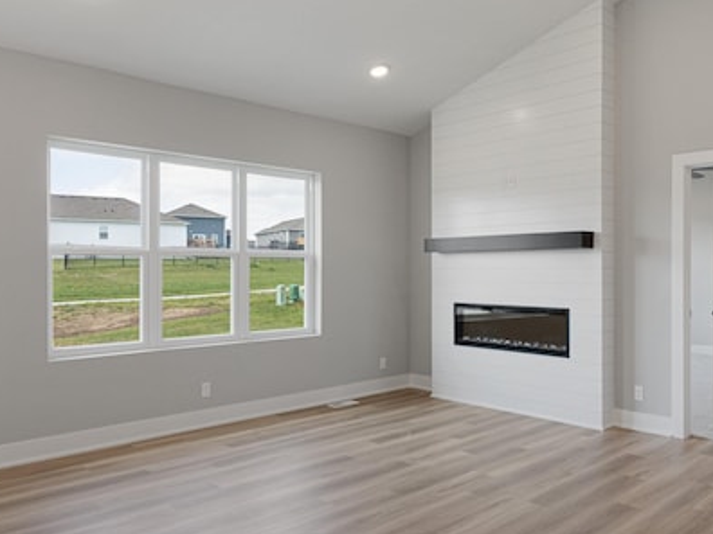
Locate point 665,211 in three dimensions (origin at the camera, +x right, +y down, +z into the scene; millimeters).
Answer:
(2393, -433, 4594)

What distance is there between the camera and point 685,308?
4.48 m

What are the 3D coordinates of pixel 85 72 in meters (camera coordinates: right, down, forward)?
(-1.93, -1.40, 4.79)

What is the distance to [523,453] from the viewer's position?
4.26 meters

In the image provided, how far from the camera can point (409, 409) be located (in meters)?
5.74

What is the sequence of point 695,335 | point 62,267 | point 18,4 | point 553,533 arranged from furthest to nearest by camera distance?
point 695,335 > point 62,267 > point 18,4 > point 553,533

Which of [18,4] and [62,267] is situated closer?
[18,4]

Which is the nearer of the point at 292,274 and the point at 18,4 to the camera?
the point at 18,4

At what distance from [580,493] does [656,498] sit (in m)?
0.41

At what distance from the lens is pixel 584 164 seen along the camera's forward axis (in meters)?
4.90

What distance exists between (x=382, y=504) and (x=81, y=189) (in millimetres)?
3213

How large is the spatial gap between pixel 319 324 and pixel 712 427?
3.58 meters

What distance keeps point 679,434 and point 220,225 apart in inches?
162

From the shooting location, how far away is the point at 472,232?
589cm

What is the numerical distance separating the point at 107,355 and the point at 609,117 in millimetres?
4307

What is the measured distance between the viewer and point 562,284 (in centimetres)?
507

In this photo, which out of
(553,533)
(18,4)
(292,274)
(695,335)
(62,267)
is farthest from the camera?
(695,335)

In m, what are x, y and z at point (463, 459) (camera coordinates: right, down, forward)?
(0.73, 1.31, 4.19)

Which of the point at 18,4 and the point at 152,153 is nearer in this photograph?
the point at 18,4

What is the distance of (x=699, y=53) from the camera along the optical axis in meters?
4.40

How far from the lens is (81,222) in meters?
4.89

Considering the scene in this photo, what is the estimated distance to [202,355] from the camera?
17.7 ft

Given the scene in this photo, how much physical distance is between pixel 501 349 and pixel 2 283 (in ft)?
12.7
